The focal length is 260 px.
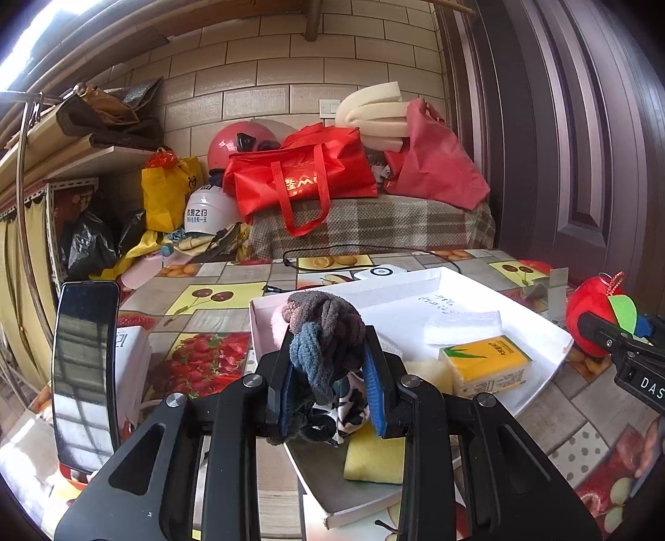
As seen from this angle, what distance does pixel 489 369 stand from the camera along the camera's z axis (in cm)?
15.4

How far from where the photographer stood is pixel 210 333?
0.297m

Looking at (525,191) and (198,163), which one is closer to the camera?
(525,191)

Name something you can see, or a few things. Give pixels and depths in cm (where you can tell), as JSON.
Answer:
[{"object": "yellow tissue pack", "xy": [486, 364], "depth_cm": 15.9}, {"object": "white tray", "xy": [551, 328]}, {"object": "phone", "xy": [83, 375]}, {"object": "yellow sponge", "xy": [374, 460], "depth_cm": 11.7}]

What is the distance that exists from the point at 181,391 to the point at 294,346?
193mm

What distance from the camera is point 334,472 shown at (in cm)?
13.2

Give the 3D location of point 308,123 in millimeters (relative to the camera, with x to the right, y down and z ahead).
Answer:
(-81, -576, 873)

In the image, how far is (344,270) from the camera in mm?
503

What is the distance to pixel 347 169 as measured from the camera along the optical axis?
0.613 m

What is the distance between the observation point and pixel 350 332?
0.101 metres

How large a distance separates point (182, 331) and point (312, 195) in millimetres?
444

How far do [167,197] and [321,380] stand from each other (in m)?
0.810

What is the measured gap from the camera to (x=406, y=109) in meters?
0.626

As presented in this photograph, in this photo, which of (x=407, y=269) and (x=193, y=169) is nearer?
(x=407, y=269)

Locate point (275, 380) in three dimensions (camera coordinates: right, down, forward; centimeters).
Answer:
(-1.7, 3.5, 7.7)

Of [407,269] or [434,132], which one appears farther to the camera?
[434,132]

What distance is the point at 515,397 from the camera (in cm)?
17.1

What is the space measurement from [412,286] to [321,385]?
1.027 feet
